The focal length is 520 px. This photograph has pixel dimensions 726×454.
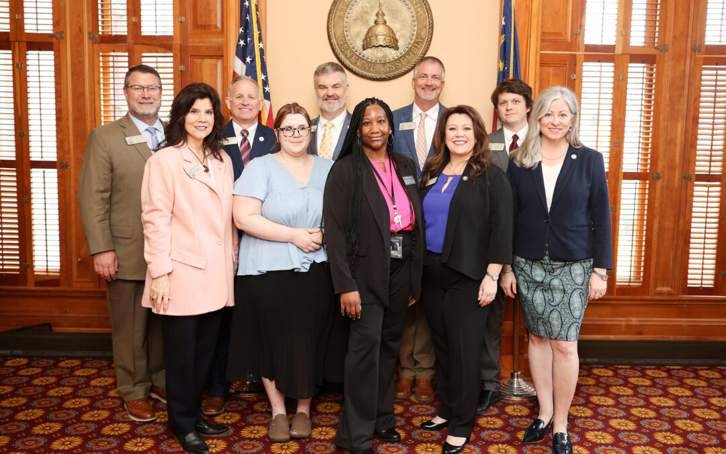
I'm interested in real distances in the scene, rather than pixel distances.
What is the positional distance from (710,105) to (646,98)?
1.73ft

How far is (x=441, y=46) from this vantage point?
4.09 metres

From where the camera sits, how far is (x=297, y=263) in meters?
2.59

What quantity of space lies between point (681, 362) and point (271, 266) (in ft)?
10.8

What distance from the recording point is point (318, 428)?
2857 mm

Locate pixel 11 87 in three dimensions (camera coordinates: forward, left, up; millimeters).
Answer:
(4141, 2824, 1117)

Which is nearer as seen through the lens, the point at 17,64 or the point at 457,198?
the point at 457,198

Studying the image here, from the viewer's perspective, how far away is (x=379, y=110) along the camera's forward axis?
8.33 feet

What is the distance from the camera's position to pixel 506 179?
2561mm

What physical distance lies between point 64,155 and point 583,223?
3.88 meters

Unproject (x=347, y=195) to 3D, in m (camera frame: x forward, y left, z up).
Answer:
(2.49, 0.08, 0.15)

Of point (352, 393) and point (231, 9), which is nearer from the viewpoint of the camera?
point (352, 393)

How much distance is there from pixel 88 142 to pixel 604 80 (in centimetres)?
375

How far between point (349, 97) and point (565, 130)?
1989mm

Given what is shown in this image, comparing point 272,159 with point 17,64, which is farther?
point 17,64

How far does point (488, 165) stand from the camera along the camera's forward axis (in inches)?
102

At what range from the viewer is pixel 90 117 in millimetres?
4098

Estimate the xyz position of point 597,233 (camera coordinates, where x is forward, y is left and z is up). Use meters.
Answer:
(2.56, -1.16, -0.03)

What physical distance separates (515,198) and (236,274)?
5.07ft

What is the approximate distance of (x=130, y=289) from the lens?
10.1ft

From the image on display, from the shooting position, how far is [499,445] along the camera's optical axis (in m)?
2.69
